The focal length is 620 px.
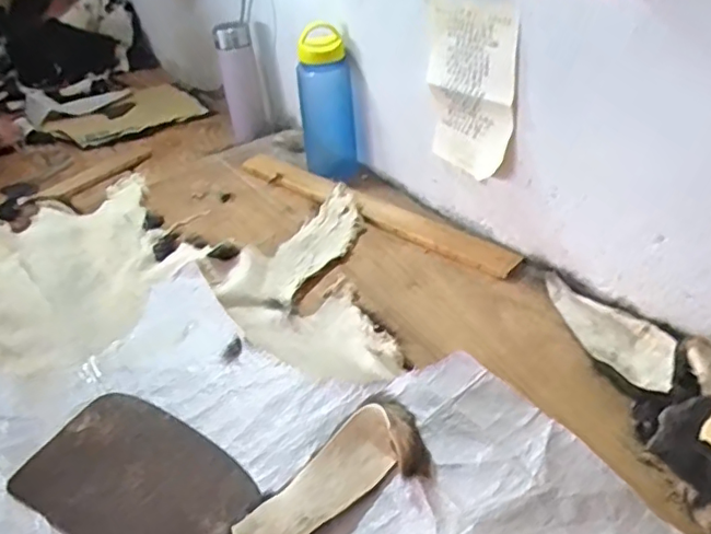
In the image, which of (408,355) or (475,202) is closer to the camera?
(408,355)

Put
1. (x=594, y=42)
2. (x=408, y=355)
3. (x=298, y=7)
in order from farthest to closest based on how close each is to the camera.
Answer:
1. (x=298, y=7)
2. (x=408, y=355)
3. (x=594, y=42)

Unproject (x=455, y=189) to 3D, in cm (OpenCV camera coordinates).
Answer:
(13.3, -10.3, 82.0)

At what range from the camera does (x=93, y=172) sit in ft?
3.960

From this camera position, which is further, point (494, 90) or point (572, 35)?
point (494, 90)

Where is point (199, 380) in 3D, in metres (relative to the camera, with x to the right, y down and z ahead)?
(-0.158, 0.115, 0.625)

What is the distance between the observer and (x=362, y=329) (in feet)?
2.199

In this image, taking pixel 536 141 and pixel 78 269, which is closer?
pixel 536 141

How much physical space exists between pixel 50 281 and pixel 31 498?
1.079 ft

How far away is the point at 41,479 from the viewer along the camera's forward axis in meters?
0.540

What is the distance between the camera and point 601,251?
0.654 m

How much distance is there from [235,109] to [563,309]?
0.810 m

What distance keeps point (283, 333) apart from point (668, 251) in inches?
15.60

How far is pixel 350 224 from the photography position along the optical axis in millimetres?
848

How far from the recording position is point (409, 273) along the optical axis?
0.764 m

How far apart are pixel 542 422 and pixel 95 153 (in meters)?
1.089

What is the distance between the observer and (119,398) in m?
0.610

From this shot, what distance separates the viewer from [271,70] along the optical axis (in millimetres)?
1195

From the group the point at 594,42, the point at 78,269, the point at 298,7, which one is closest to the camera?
the point at 594,42

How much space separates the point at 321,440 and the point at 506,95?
0.409m

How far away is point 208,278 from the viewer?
0.751 m

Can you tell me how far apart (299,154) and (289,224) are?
8.53 inches

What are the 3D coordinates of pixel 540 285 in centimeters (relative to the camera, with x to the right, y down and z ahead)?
(21.6, 2.1, 71.8)
